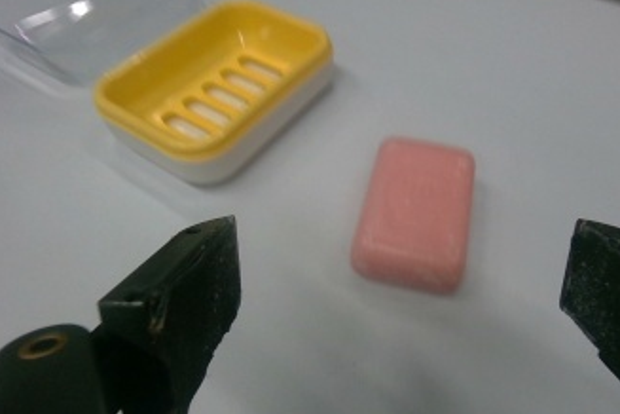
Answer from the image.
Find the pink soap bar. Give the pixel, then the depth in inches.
(416, 213), 7.7 inches
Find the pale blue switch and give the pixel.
I can't find the pale blue switch in this picture.
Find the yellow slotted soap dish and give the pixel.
(215, 84)
